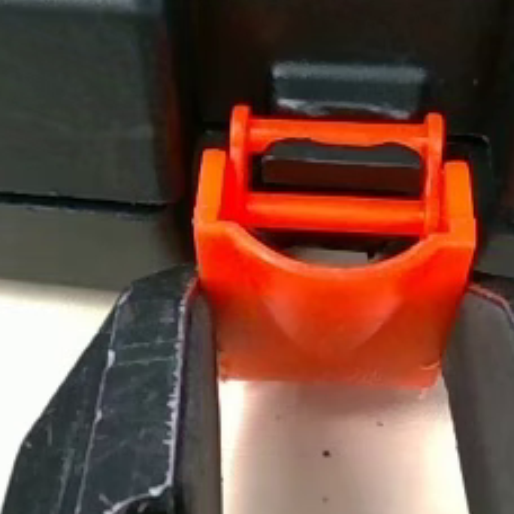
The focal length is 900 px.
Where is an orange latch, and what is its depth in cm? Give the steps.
Position in the image: (303, 321)
Edges: (195, 240), (472, 253)
Span in pixels = sqrt((472 - 195)^2 + (253 - 240)^2) = 277 px
True span: about 2.8 cm
Distance from the camera = focal length * true span / span in pixels = 900 * 2.8 / 277 = 9.1 cm
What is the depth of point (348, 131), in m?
0.093
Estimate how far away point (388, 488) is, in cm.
12.2
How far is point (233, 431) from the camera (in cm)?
12.7
